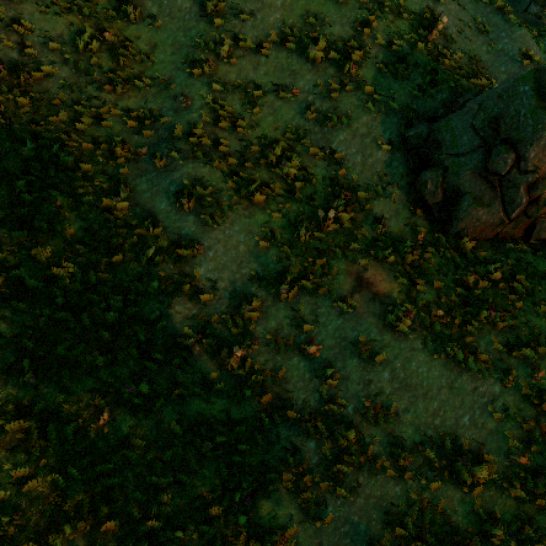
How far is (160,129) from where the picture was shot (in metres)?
10.4

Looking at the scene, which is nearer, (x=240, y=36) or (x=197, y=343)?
(x=197, y=343)

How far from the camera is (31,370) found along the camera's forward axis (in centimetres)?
636

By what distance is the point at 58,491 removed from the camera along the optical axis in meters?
6.03

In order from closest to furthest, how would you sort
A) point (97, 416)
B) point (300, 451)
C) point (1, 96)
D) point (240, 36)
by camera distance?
point (97, 416) → point (300, 451) → point (1, 96) → point (240, 36)

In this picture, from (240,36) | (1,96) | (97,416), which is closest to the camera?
(97,416)

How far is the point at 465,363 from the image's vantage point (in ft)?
30.0

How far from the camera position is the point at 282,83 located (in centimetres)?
1172

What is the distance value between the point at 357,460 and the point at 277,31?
11.6 m

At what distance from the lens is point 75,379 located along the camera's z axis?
6734 mm

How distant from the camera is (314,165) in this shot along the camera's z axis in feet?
36.9

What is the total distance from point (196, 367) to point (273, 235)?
151 inches

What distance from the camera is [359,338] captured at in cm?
916

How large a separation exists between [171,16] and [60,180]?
20.1 feet

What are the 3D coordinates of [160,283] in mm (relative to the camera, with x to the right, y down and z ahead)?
(-2468, 261, 8408)

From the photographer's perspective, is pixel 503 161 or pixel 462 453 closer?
pixel 462 453

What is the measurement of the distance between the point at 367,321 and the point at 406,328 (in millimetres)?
874

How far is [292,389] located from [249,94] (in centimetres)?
796

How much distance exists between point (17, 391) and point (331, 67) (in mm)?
11376

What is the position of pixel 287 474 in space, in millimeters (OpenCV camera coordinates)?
(289, 4276, 7956)

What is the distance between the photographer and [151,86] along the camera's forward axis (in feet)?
35.7

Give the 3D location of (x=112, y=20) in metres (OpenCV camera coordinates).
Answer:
(-4.40, -6.77, 11.15)

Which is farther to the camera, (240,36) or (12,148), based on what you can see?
(240,36)
